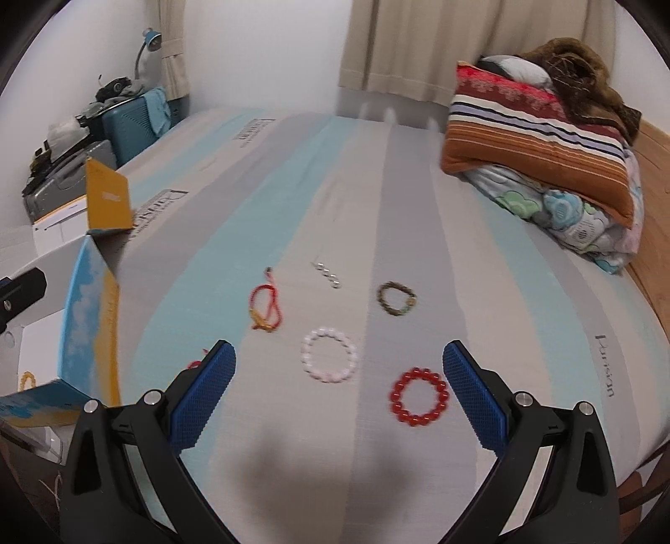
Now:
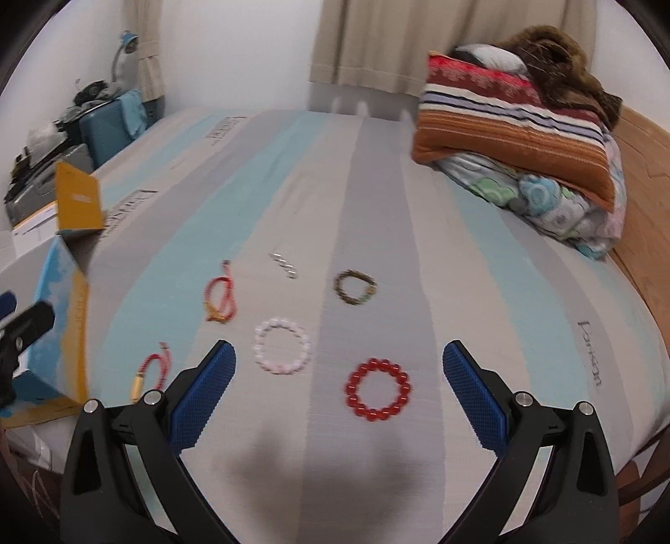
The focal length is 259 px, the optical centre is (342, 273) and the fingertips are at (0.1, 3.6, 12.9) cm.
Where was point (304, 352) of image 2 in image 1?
[351, 361]
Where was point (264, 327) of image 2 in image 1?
[312, 336]
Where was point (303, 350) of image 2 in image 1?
[351, 360]
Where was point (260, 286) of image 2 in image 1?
[304, 294]
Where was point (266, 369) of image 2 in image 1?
[316, 377]
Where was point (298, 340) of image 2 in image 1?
[345, 349]
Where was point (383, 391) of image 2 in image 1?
[424, 398]
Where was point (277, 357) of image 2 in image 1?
[326, 365]
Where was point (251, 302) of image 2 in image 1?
[296, 311]
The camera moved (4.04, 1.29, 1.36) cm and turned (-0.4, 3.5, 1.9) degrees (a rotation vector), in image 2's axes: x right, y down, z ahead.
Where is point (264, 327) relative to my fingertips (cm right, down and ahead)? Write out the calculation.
Same point in image 1: (312, 336)
Lens distortion: too large to triangulate
Depth ≈ 29.5 cm
Right of the camera ≈ -9.4 cm
Down from the camera ≈ 6.4 cm
Offset = (right, down, depth) - fingertips = (-9.4, 6.4, 29.5) - (0.1, 3.6, 12.9) = (-9.5, 2.8, 16.6) cm
Is that point where the fingertips would close? no
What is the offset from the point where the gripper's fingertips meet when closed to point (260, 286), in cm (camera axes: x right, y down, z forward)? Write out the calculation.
Same point in image 1: (304, 294)
Lens distortion: too large to triangulate
Depth ≈ 34.7 cm
Right of the camera ≈ -11.5 cm
Down from the camera ≈ 1.8 cm
Offset = (right, down, depth) - fingertips = (-11.5, 1.8, 34.7) - (0.1, 3.6, 12.9) = (-11.6, -1.8, 21.8) cm
Is that point where the fingertips would close? no
